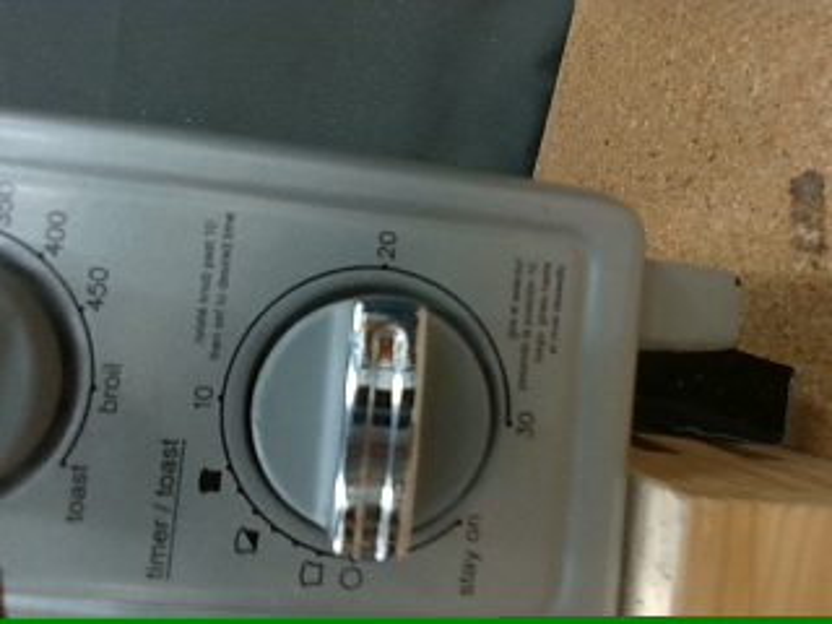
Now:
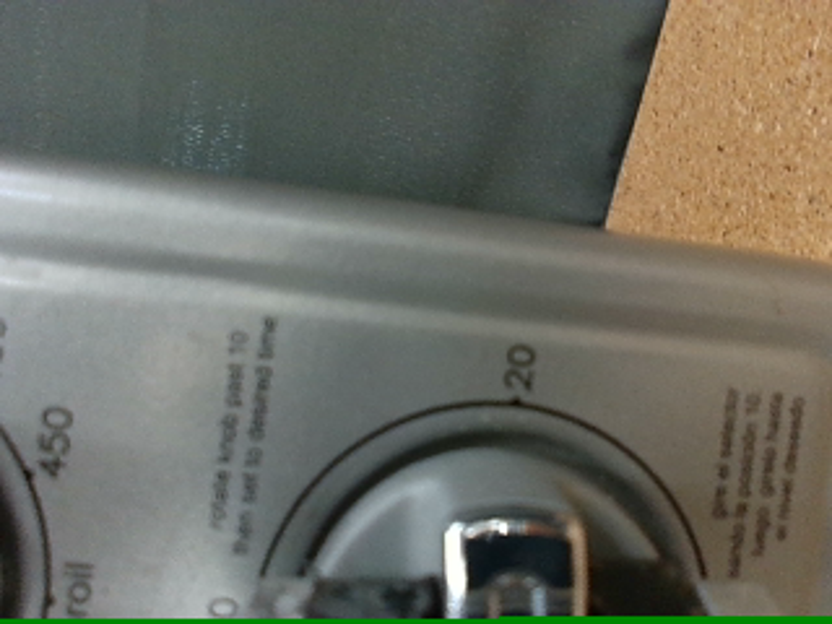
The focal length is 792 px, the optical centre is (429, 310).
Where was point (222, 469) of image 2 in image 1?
[201, 306]
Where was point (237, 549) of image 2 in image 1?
[212, 357]
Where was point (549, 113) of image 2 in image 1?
[474, 116]
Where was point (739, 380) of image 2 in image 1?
[523, 254]
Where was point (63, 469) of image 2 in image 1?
[102, 305]
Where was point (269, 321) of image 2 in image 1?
[230, 215]
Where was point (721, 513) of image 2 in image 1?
[513, 335]
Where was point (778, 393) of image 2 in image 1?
[548, 262]
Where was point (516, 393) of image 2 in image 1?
[384, 261]
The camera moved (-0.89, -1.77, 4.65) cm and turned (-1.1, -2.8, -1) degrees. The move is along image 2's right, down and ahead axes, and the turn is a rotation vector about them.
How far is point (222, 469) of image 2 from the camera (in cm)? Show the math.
Same point in image 1: (201, 306)
Lens distortion: small
Without the rotation = (201, 306) rotated by (1.1, 2.8, 1) degrees = (243, 287)
Shift in y = 287 - 469 = -182 px
Pixels from centre = 287 - 310 = -23 px
Depth = (focal length * move down - pixels from centre * move ahead) / shift = (792 * (-1.77) - (-23) * 4.65) / (-182) = (-1401.84 - (-106.95)) / (-182) = -1294.89 / (-182) = 7.1 cm
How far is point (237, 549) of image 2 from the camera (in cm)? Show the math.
Same point in image 1: (212, 357)
Lens distortion: small
Without the rotation = (212, 357) rotated by (1.1, 2.8, 1) degrees = (253, 338)
Shift in y = 338 - 549 = -211 px
Pixels from centre = 338 - 310 = 28 px
Depth = (focal length * move down - pixels from centre * move ahead) / shift = (792 * (-1.77) - 28 * 4.65) / (-211) = (-1401.84 - 130.2) / (-211) = -1532.04 / (-211) = 7.3 cm
